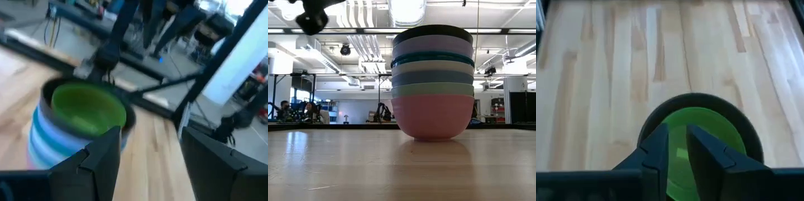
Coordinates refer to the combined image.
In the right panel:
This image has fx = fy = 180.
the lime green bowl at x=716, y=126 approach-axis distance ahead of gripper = 12.1 centimetres
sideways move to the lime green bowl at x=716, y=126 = 5.9 centimetres to the right
